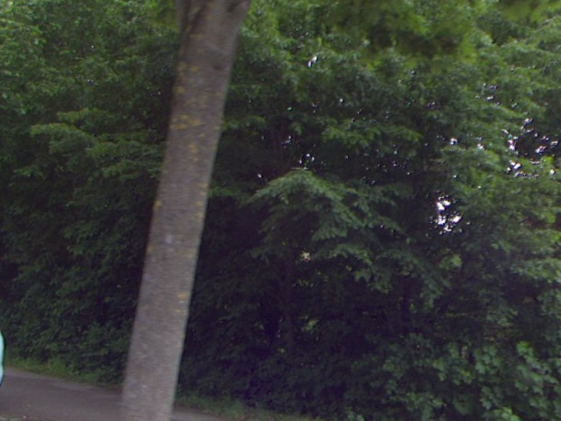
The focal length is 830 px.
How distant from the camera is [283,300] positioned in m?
14.7

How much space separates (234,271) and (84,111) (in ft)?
11.6

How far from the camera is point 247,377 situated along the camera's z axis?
1396 centimetres

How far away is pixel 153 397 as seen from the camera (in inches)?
199

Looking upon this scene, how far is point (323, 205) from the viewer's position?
10.3 m

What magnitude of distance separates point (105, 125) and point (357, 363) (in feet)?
18.2

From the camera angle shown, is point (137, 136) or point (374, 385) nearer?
point (374, 385)

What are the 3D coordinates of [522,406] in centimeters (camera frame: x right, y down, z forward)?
(360, 277, 1177)

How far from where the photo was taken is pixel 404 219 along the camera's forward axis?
1171 cm

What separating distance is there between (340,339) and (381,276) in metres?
2.76

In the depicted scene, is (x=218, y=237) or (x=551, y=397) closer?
(x=551, y=397)

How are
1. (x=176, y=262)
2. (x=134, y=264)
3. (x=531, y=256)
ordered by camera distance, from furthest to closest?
(x=134, y=264), (x=531, y=256), (x=176, y=262)

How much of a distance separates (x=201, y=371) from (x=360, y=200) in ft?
17.5

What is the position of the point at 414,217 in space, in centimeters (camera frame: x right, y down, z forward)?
(186, 10, 1137)

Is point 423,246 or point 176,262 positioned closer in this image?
point 176,262

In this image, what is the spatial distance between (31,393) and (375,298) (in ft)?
17.3

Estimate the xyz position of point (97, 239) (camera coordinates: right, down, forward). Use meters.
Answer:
(-3.36, 0.55, 15.87)

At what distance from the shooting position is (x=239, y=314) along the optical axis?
13.1 meters

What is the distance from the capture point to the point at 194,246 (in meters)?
5.25

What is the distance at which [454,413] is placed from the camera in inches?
493

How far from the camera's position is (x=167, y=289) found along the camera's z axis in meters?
5.16

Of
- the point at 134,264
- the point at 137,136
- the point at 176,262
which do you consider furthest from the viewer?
the point at 134,264

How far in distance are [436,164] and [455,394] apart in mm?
3820
